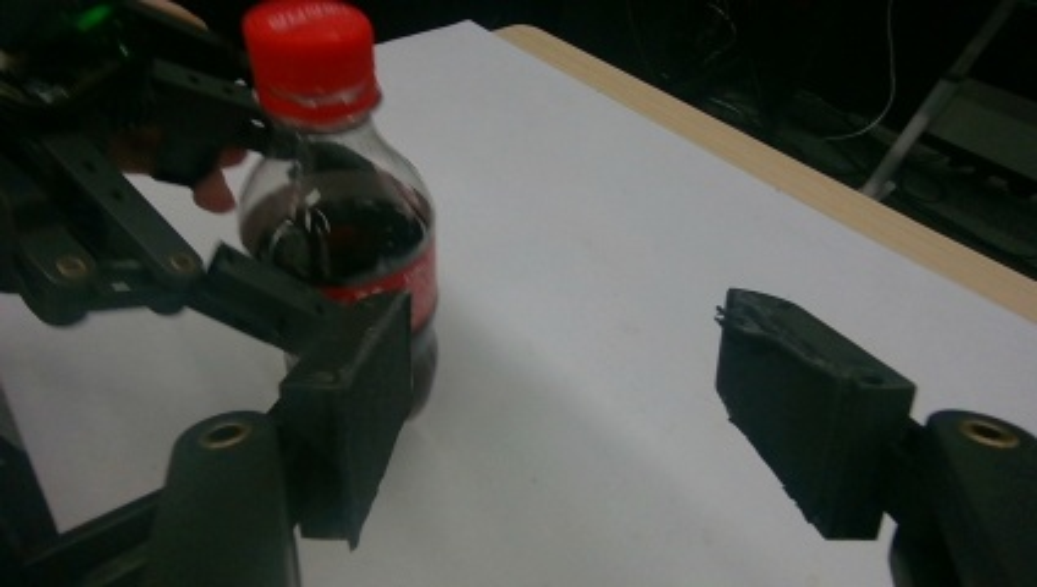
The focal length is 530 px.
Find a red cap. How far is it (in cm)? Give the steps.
Position in the image: (306, 35)
Endpoints: (252, 68), (371, 54)
Size in pixels = sqrt((371 - 252)^2 + (68 - 54)^2) = 120 px
True size ≈ 2.9 cm
Distance = focal length * true size / size in pixels = 530 * 2.9 / 120 = 12.8 cm
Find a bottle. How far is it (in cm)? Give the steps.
Position in the image: (336, 221)
Endpoints: (240, 206), (431, 206)
Size in pixels = 431 - 240 = 191 px
True size ≈ 5.6 cm
Distance = focal length * true size / size in pixels = 530 * 5.6 / 191 = 15.5 cm
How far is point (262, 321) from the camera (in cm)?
14.7
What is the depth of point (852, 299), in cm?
35.8
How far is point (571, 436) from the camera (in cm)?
27.3
